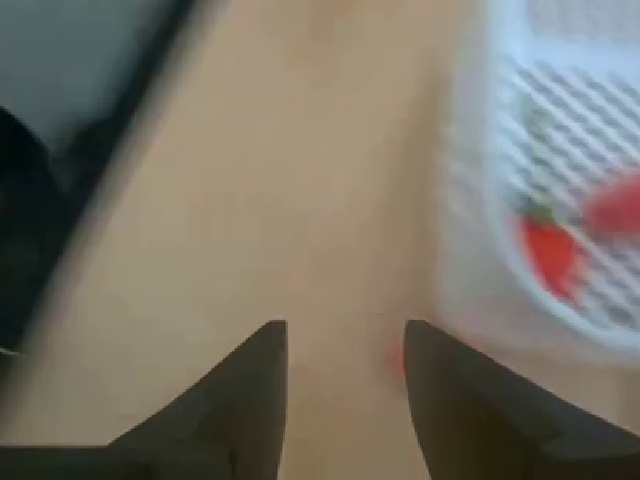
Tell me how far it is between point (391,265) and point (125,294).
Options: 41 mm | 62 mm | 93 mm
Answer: 93 mm
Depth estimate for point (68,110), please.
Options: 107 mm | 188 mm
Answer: 188 mm
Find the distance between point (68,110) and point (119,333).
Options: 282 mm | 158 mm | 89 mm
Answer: 89 mm
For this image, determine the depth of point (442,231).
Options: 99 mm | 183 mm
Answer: 183 mm
